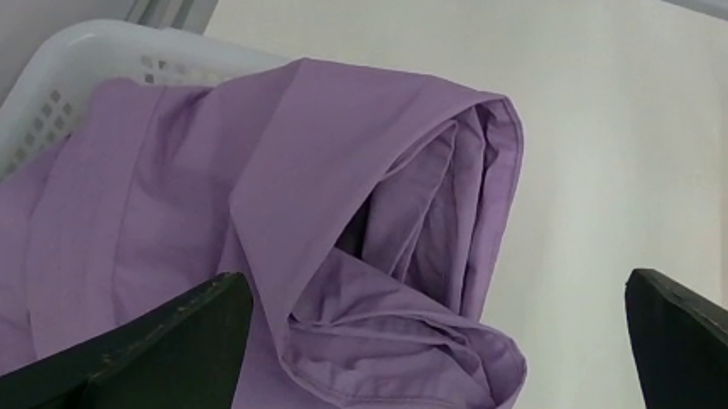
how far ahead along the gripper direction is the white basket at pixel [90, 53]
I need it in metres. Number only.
0.248

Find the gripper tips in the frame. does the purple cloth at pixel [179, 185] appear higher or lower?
higher

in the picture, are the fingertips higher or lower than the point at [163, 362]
higher

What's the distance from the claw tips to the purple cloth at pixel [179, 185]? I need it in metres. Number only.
0.216

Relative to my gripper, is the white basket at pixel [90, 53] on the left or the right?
left

